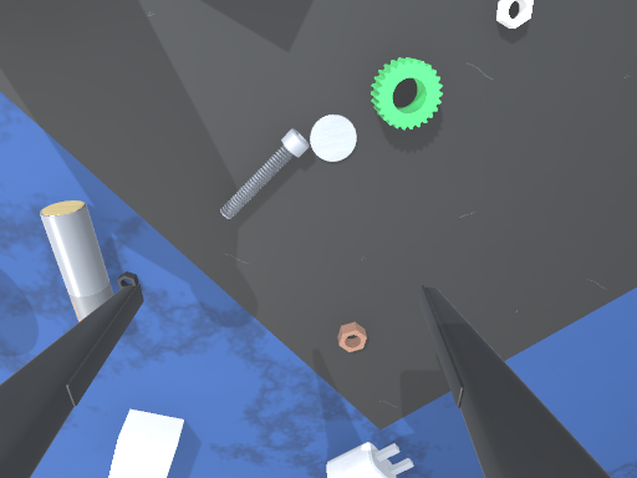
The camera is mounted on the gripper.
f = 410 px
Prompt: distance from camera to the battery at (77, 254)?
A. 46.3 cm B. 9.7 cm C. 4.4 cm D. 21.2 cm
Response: D

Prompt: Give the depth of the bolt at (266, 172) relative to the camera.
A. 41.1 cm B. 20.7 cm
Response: B

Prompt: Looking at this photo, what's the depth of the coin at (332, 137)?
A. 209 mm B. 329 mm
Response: A

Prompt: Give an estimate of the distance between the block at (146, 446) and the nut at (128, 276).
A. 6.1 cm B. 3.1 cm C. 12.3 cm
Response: C

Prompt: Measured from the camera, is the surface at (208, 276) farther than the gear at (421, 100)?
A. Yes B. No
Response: A

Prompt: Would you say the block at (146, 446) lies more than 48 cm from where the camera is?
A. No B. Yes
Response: A

